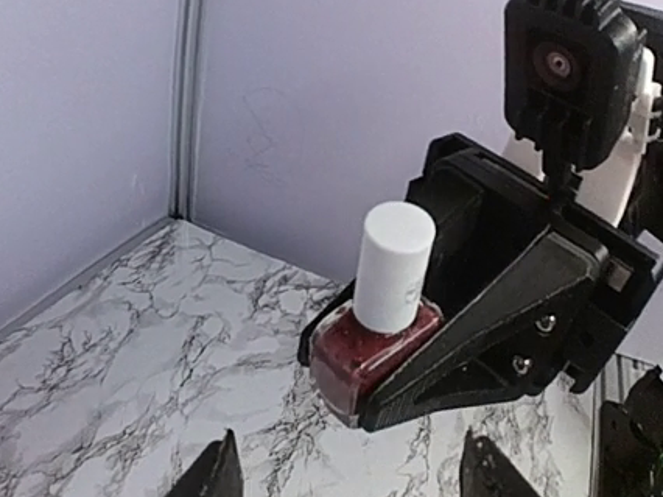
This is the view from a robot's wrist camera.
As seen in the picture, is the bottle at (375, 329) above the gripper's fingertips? yes
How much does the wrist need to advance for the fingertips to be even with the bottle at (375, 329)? 41 mm
